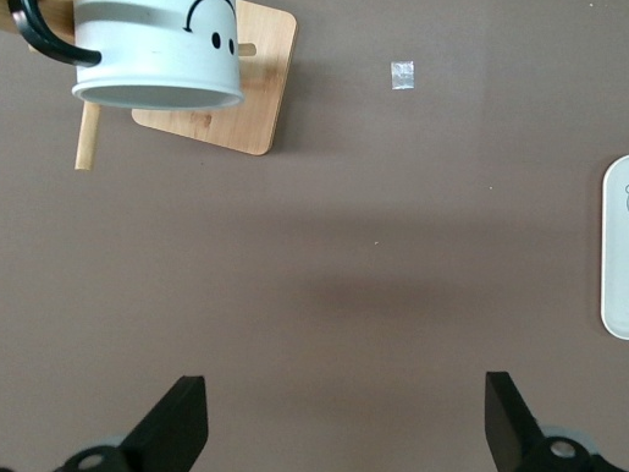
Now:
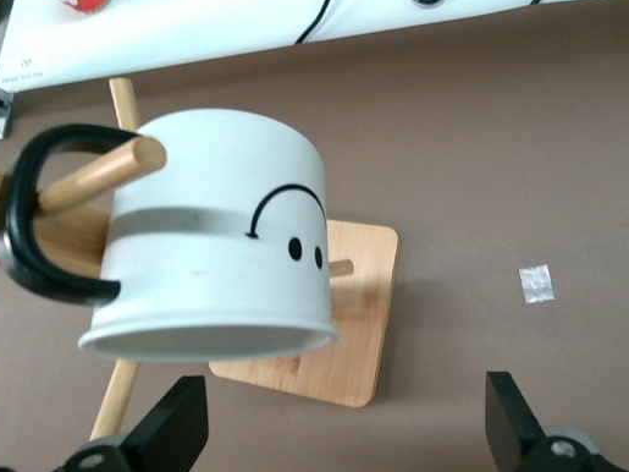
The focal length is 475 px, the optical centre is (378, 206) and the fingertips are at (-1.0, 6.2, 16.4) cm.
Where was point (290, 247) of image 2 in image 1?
[213, 39]
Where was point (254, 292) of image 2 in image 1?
[191, 67]
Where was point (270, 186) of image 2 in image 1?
out of view
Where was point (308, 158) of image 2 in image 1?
out of view
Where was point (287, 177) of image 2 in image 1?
out of view
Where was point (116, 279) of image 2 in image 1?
[96, 50]
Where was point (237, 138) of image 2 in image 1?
out of view
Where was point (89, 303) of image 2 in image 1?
[75, 64]
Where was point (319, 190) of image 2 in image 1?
out of view
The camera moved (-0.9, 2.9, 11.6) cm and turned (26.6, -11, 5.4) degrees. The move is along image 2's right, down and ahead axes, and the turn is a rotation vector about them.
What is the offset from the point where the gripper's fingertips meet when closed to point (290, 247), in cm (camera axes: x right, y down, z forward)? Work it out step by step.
Match in image 1: (213, 39)
Lens distortion: small
Without the rotation = (213, 39) rotated by (-26.6, 11, -5.4) degrees = (312, 279)
Shift in y = 279 - 247 = 32 px
Pixels from centre = 279 - 206 = 73 px
Depth = (focal length * move down - pixels from centre * move ahead) / shift = (475 * 2.9 - 73 * 11.6) / 32 = (1377.5 - 846.8) / 32 = 530.7 / 32 = 16.6 cm
Right of the camera = (x - centre x) * depth / focal length = (290 - 378) * 16.6 / 475 = -3.1 cm
Down from the camera = (y - centre y) * depth / focal length = (247 - 206) * 16.6 / 475 = 1.4 cm
Offset = (right, down, depth) - fingertips = (-3.1, 1.4, 16.6) - (-1.0, 6.2, 16.4) = (-2.1, -4.8, 0.2) cm
Between the fingers? no
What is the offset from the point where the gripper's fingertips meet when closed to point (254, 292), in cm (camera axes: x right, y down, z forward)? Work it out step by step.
Match in image 1: (191, 67)
Lens distortion: small
Without the rotation = (191, 67) rotated by (-26.6, 11, -5.4) degrees = (292, 307)
Shift in x = 292 - 254 = 38 px
Pixels from centre = 292 - 378 = -86 px
Depth = (focal length * move right - pixels from centre * move ahead) / shift = (475 * (-0.9) - (-86) * 11.6) / 38 = (-427.5 - (-997.6)) / 38 = 570.1 / 38 = 15.0 cm
Right of the camera = (x - centre x) * depth / focal length = (254 - 378) * 15.0 / 475 = -3.9 cm
Down from the camera = (y - centre y) * depth / focal length = (292 - 206) * 15.0 / 475 = 2.7 cm
Offset = (right, down, depth) - fingertips = (-3.9, 2.7, 15.0) - (-1.0, 6.2, 16.4) = (-2.9, -3.5, -1.4) cm
Between the fingers? no
